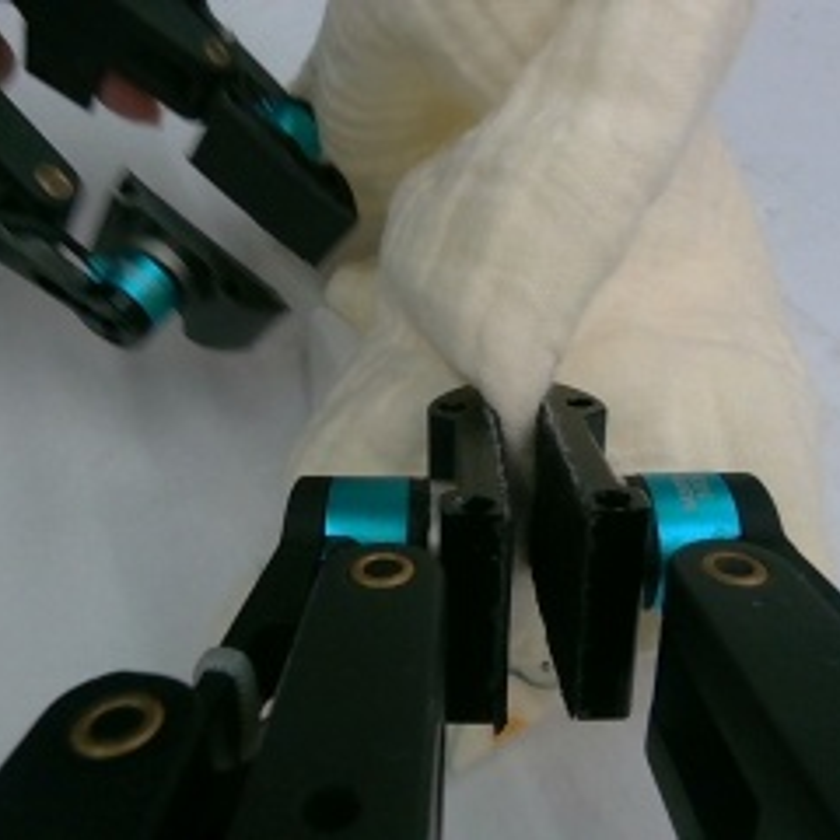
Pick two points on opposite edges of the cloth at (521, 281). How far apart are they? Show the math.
Actual size: about 10.5 cm
Edges: (334, 281), (771, 281)
Size in pixels = 771 - 334 = 437 px
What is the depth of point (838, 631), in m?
0.06
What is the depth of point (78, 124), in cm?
27.5
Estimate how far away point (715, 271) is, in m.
0.15
